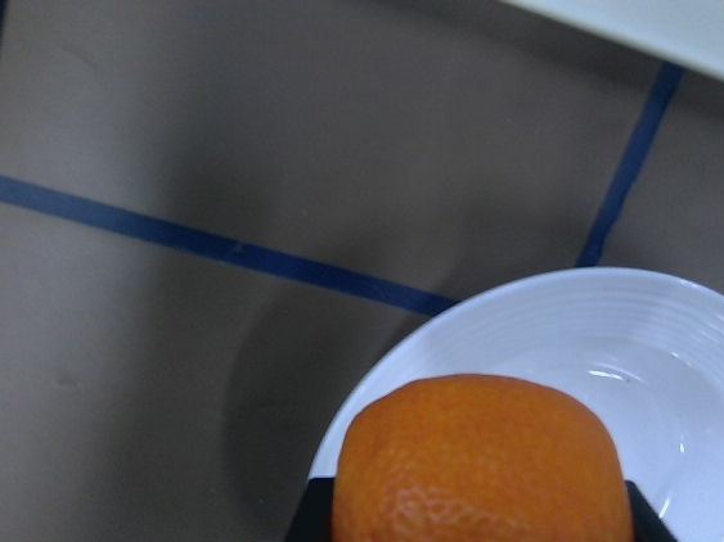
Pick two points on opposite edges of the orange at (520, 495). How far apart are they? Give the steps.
True size ≈ 6.4 cm
Endpoints: (334, 495), (626, 495)
Apparent size = 626 - 334 = 292 px
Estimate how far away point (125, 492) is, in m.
0.261
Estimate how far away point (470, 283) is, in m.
0.250
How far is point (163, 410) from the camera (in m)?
0.252
